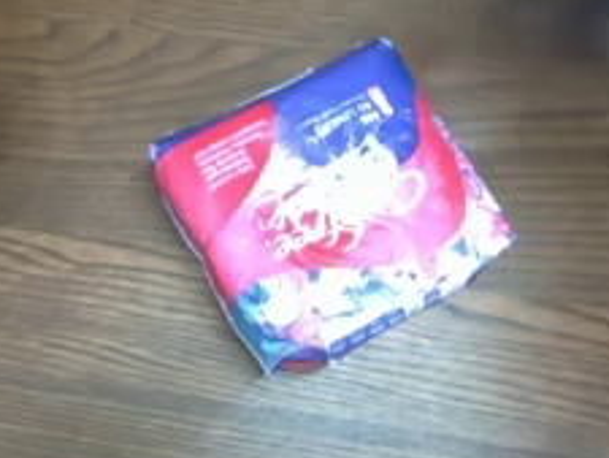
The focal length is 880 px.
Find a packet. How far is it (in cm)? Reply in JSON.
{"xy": [331, 207], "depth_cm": 39.9}
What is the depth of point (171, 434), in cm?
43.2
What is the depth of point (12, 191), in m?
0.48
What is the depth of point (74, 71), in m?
0.50
